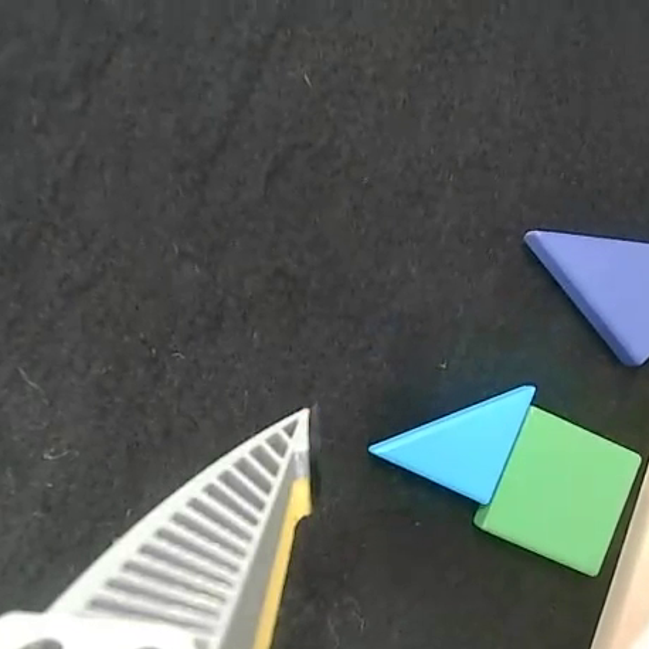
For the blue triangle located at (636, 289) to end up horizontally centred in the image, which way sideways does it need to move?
Left.
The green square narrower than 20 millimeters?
No.
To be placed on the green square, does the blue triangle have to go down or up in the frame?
Down.
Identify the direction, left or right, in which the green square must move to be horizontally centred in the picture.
Left.
